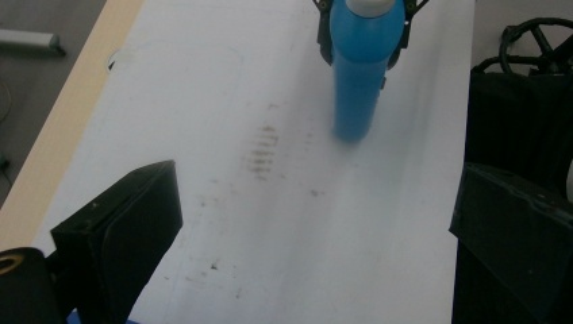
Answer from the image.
1. is the camera less than 0.13 m away from the bottle @ [362, 68]
(yes/no)
No
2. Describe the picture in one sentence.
A blue bottle is held by a black gripper above a scuffed white tabletop, with another gripper's dark jaws in the foreground.
3. please estimate depth for pixel [141, 84]
(in m) Roughly is fine. Leave out the unit.
0.43
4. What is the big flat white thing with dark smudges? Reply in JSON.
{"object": "table"}
5. Quick one: depth of pixel [10, 104] in m? Roughly is fine. Leave out the unit.
1.31
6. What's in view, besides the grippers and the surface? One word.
Bottle
